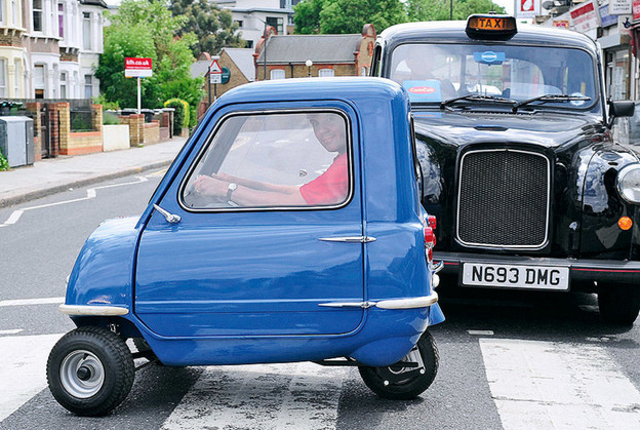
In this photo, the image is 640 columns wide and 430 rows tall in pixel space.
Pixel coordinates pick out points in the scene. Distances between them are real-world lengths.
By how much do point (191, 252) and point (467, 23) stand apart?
4414 millimetres

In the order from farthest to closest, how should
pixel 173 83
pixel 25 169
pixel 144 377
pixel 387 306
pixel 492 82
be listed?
pixel 173 83, pixel 25 169, pixel 492 82, pixel 144 377, pixel 387 306

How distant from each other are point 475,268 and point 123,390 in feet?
8.82

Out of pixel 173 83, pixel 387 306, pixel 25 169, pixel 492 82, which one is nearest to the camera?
pixel 387 306

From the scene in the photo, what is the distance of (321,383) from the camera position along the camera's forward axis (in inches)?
218

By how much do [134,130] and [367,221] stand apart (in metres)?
35.1

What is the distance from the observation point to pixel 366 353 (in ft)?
15.8

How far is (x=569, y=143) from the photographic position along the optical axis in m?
6.91

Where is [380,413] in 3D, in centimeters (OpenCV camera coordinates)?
(29, 97, 499)

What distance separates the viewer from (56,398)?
4917 millimetres

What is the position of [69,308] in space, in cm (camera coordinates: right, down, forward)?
(-120, 45, 492)

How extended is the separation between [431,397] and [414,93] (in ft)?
11.4

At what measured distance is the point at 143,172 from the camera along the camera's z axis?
87.6ft

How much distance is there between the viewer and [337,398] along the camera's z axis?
206 inches

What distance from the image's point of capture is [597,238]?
22.0 ft

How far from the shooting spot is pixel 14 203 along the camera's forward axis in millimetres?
17653

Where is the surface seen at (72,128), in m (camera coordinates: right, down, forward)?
(-7.85, -2.73, 32.68)

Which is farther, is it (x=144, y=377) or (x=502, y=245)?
(x=502, y=245)

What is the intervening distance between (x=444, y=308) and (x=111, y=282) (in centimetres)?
350

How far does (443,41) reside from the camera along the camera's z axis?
8413 millimetres

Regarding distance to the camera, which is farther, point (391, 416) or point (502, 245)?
point (502, 245)

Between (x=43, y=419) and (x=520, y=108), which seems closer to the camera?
(x=43, y=419)

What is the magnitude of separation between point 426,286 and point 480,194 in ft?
6.83
